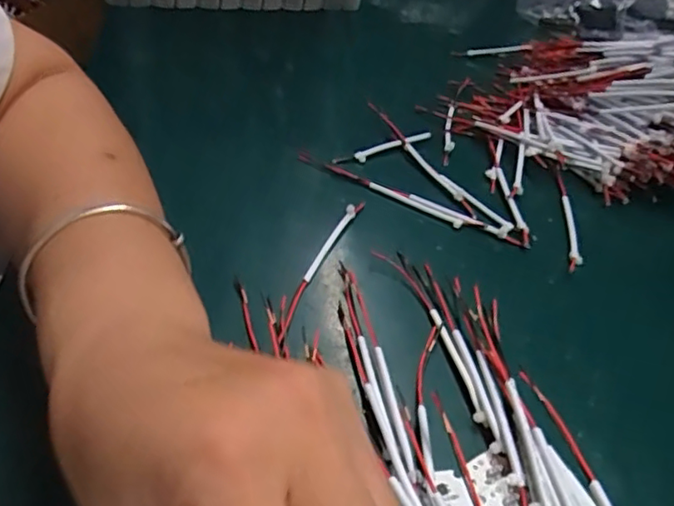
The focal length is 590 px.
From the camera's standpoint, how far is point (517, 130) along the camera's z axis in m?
0.500

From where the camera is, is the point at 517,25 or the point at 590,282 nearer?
the point at 590,282

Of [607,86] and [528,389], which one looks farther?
[607,86]

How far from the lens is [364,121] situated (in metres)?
0.505

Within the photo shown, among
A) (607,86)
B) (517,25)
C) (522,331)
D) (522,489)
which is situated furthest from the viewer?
(517,25)

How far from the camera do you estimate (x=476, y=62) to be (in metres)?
0.657

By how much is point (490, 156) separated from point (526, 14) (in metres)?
0.350

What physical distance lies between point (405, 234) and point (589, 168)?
0.172 m

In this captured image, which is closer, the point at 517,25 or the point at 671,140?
the point at 671,140

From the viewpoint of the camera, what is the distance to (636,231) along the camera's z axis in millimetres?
459

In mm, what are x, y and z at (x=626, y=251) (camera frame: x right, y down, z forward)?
(218, -1, 447)

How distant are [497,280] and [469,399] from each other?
10.8cm

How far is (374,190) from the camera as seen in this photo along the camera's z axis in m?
0.444

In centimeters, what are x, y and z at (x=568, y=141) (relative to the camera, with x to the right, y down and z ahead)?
(19.2, -9.3, 49.2)

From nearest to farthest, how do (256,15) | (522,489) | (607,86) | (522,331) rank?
(522,489)
(522,331)
(607,86)
(256,15)

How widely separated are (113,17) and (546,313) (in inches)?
22.40

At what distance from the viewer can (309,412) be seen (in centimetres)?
14.6

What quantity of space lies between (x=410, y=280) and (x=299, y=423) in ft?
0.761

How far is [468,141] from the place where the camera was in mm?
513

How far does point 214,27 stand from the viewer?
652 mm

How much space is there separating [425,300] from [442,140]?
19.6 cm

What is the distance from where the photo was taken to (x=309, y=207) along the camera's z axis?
0.428 metres

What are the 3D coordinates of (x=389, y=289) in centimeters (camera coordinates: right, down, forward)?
(3.3, 2.3, 37.2)
